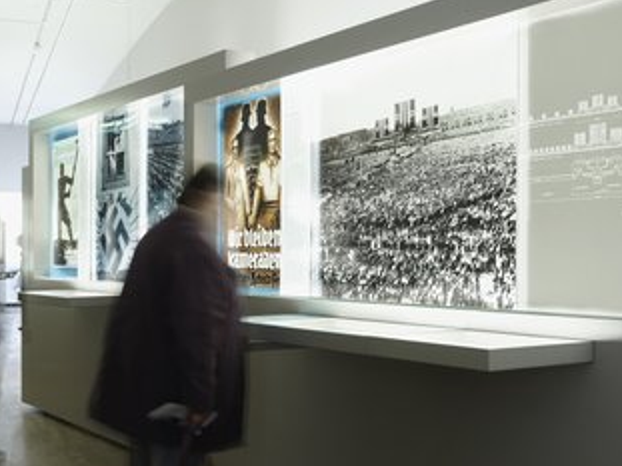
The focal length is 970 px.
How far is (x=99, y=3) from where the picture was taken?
10828 mm

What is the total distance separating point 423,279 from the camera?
384 cm

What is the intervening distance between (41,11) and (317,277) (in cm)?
792

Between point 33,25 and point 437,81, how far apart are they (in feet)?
30.2

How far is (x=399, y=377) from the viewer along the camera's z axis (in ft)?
12.5

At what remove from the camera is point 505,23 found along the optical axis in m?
3.41

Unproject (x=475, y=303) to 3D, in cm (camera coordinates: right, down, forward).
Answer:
(60, 26, 356)

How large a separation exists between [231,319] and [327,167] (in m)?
1.25

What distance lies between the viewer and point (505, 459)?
3.30 metres

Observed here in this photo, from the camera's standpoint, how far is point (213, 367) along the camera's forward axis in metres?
3.23

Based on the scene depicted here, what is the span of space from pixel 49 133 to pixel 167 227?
4.80 meters

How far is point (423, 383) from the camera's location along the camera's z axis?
12.1 feet

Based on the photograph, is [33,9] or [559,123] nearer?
[559,123]

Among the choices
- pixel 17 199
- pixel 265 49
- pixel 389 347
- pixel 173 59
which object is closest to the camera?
pixel 389 347

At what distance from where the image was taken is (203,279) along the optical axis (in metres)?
3.28

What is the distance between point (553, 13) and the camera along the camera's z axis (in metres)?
3.25

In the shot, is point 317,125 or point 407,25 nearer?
point 407,25

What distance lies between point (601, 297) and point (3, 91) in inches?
604

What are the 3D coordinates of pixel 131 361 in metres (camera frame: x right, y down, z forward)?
(-0.62, 0.44, 3.33)

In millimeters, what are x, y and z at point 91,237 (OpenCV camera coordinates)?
(-1605, 31, 7049)

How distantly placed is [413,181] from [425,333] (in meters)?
0.76

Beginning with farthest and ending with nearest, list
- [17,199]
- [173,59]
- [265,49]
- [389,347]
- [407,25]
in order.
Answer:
1. [17,199]
2. [173,59]
3. [265,49]
4. [407,25]
5. [389,347]

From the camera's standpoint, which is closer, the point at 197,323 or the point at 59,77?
the point at 197,323
